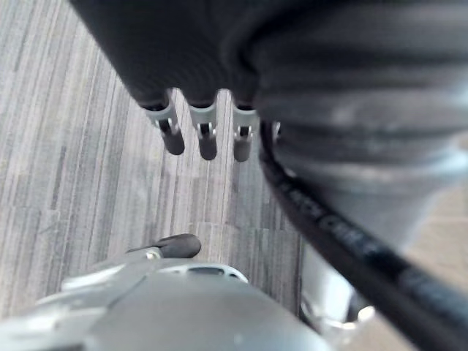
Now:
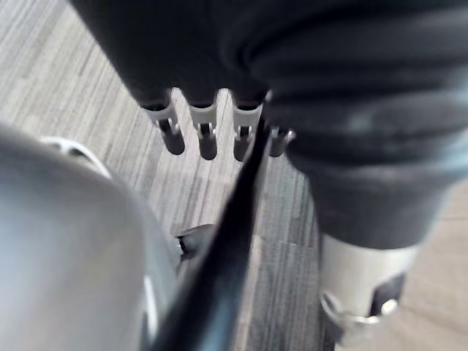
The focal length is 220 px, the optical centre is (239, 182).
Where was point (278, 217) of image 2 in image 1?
[249, 205]
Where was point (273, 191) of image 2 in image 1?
[243, 180]
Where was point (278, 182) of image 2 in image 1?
[247, 171]
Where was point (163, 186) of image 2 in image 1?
[128, 188]
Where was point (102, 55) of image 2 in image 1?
[35, 45]
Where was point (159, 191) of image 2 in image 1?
[125, 195]
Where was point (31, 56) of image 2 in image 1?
out of view
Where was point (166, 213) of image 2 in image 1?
[136, 217]
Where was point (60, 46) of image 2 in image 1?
out of view
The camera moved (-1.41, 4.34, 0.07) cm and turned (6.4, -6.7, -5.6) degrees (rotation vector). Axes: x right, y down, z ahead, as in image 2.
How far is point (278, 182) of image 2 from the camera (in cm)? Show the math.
Same point in image 1: (247, 171)
Lens distortion: small
Corrected for the turn = (247, 171) rotated by (-6.4, 6.7, 5.6) degrees = (273, 198)
Shift in y = 198 - 182 = 16 px
Pixels from centre = 198 - 182 = 16 px
Depth = (focal length * move down - pixels from centre * move ahead) / shift = (220 * 4.34 - 16 * 0.07) / 16 = (954.8 - 1.12) / 16 = 953.68 / 16 = 59.6 cm
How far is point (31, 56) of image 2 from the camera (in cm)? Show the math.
Same point in image 1: out of view, so can't triangulate
Depth ≈ 57.0 cm
